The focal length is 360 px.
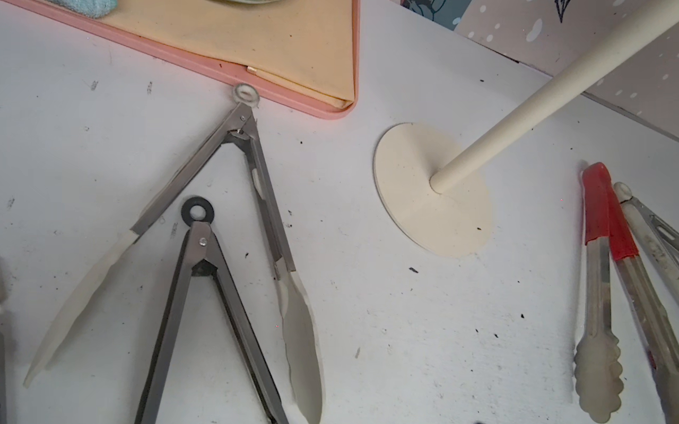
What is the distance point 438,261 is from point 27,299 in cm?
31.4

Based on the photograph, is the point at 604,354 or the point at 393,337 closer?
the point at 393,337

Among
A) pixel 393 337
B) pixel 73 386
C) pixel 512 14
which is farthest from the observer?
pixel 512 14

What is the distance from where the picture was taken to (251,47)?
329 millimetres

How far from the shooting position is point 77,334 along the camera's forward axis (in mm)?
183

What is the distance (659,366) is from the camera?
41.2cm

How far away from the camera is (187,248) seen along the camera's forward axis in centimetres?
21.9

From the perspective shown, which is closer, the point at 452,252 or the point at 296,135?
the point at 296,135

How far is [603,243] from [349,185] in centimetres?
29.4

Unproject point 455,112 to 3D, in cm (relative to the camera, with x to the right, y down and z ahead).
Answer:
(13.0, -10.7, 45.5)

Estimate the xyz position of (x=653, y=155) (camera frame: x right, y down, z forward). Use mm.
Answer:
(470, -76, 644)

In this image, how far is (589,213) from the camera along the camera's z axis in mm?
474

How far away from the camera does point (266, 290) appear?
252mm

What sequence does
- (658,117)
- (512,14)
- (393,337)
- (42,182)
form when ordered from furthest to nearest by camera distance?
1. (658,117)
2. (512,14)
3. (393,337)
4. (42,182)

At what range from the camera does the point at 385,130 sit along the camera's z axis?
0.384 m

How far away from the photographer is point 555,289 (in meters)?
0.402

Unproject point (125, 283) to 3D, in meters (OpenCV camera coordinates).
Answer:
(-0.137, 0.042, 0.207)

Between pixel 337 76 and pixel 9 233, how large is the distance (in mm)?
296

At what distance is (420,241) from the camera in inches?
13.36

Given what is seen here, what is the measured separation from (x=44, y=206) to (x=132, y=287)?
0.245 ft

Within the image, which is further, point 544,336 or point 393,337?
point 544,336

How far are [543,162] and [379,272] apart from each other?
11.83 inches

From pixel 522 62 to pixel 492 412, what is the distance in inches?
19.98
